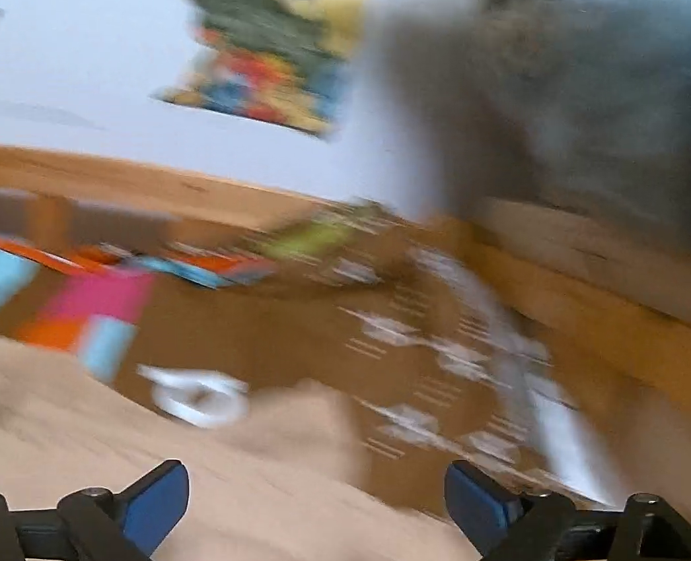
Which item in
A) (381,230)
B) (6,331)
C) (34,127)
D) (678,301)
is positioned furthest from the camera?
(34,127)

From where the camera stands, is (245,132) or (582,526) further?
(245,132)

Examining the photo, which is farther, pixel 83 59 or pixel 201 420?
pixel 83 59

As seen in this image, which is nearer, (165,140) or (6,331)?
(6,331)

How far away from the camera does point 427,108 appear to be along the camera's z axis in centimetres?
65.2

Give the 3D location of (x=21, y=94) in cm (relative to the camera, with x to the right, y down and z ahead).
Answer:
(-42.0, -26.5, 52.2)

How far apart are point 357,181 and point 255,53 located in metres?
0.22

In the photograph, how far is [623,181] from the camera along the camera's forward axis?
340mm

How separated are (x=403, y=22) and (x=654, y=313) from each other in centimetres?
50.7

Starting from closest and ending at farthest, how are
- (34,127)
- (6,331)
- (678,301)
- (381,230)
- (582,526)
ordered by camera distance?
(582,526) → (678,301) → (6,331) → (381,230) → (34,127)

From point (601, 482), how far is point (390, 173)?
487 mm

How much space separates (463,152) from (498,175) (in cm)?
6.5

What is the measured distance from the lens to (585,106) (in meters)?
0.35

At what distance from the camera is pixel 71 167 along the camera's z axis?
1.643ft

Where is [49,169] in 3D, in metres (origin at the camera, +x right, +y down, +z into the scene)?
(-0.341, -0.141, 0.495)

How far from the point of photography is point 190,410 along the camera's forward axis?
1.060 feet

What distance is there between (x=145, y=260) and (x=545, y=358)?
42.2 centimetres

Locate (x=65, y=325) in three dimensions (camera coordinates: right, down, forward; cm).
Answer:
(-24.2, 3.2, 37.9)

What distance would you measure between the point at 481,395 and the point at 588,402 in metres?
0.10

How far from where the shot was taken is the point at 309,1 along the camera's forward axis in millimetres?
585

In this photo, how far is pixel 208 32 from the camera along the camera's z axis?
1.860 ft

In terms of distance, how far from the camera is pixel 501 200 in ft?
2.02

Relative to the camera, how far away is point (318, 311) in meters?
0.42
